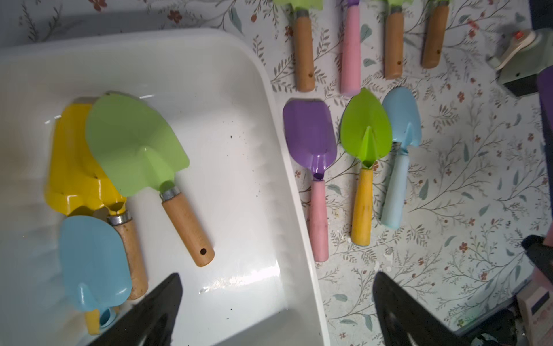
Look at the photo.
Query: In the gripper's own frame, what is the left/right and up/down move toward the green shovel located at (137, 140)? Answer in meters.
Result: Left: 0.137 m / up: 0.028 m.
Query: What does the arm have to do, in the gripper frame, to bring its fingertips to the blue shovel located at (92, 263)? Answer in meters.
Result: Left: 0.165 m / down: 0.059 m / forward: 0.059 m.
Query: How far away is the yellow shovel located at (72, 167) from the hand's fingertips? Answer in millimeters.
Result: ~207 mm.
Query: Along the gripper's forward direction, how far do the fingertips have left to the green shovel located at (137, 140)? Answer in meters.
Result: ~0.122 m.
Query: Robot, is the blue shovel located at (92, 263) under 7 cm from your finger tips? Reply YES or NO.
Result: NO.
